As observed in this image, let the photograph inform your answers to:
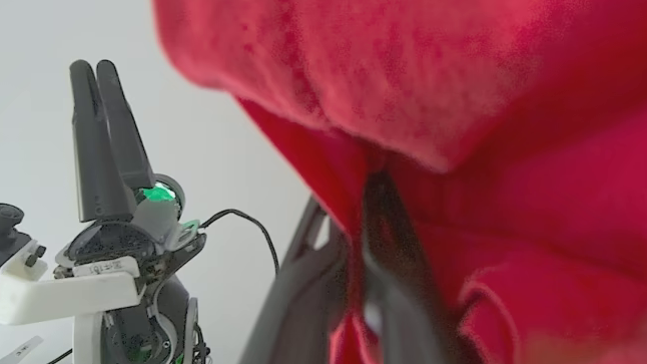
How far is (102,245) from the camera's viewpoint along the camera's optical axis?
0.865 ft

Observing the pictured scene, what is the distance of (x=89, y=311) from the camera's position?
9.95 inches

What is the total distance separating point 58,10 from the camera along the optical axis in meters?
0.634

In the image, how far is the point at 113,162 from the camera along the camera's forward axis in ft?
0.870

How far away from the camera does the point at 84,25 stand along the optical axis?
0.642m

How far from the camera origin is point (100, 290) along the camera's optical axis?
0.253 m

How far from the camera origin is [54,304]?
24.9 centimetres

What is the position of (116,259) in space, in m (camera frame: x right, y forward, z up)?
(-0.107, 0.261, -0.040)

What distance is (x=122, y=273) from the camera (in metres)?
0.256

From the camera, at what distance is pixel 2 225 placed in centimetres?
28.3

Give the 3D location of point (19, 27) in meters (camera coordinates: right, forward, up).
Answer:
(-0.393, 0.637, 0.200)
